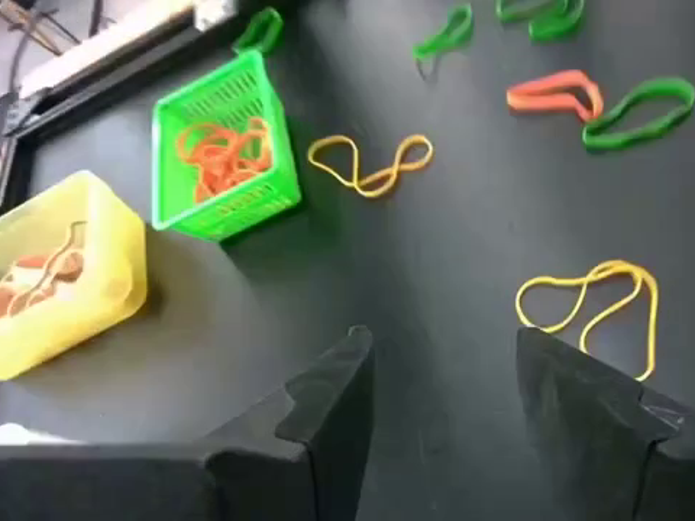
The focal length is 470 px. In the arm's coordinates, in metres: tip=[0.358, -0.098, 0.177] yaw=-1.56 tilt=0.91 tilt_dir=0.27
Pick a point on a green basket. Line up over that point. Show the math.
Green basket: at (232, 96)
Spot straight below the gripper: (530, 455)
Error right in the image ≈ -0.227 m
Error up in the image ≈ 0.320 m
Image right, in the arm's axes = (cos(yaw), sin(yaw)) = (cos(-1.56), sin(-1.56)) = (0.011, -1.000)
Image up, in the arm's axes = (-sin(yaw), cos(yaw)) = (1.000, 0.011)
Move = error right * image right + error up * image up = -0.227 * (0.011, -1.000) + 0.320 * (1.000, 0.011) = (0.318, 0.231) m
Target = tip + move = (0.358, -0.098) + (0.318, 0.231) = (0.676, 0.133) m
Distance to move = sqrt(0.318^2 + 0.231^2) = 0.393 m
Lined up before the move (within 0.02 m)? 0.393 >= 0.02, so no
